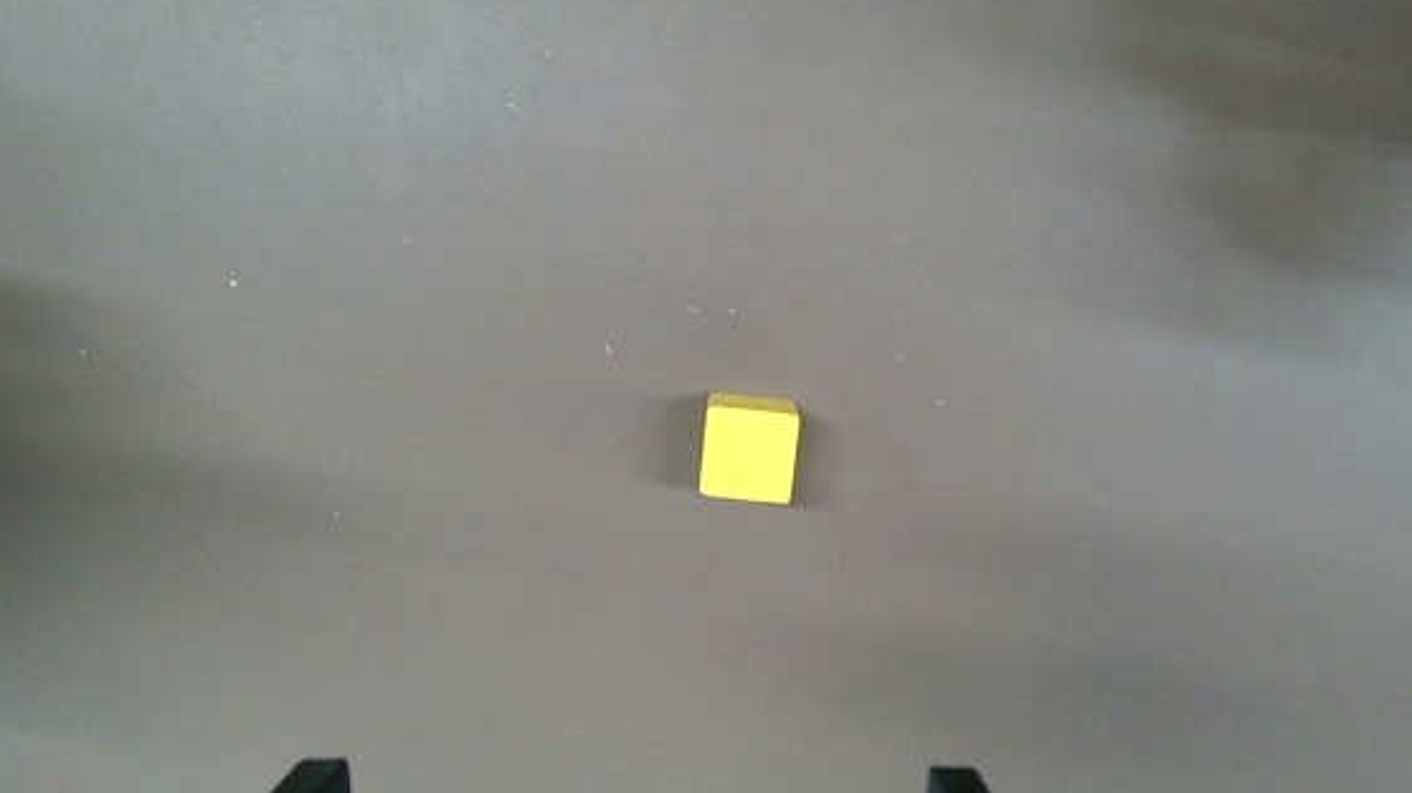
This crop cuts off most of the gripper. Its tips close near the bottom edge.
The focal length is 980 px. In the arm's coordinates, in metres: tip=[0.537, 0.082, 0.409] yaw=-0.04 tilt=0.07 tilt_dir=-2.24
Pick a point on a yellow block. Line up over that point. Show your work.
Yellow block: pixel (749, 442)
Going straight down, the gripper lands at: (713, 429)
Error right in the picture: about 0.018 m
Error up in the picture: about -0.007 m
Picture right, in the arm's axes = (cos(yaw), sin(yaw)) = (cos(-0.04), sin(-0.04)) = (0.999, -0.040)
Picture up, in the arm's axes = (-sin(yaw), cos(yaw)) = (0.040, 0.999)
Move = error right * picture right + error up * picture up = 0.018 * (0.999, -0.040) + (-0.007) * (0.040, 0.999) = (0.018, -0.008) m
Goal = tip + move = (0.537, 0.082) + (0.018, -0.008) = (0.555, 0.074) m
Length of the move = sqrt(0.018^2 + (-0.008)^2) = 0.01970 m
Lined up before moving (within 0.02 m)? 0.01970 < 0.02, so yes
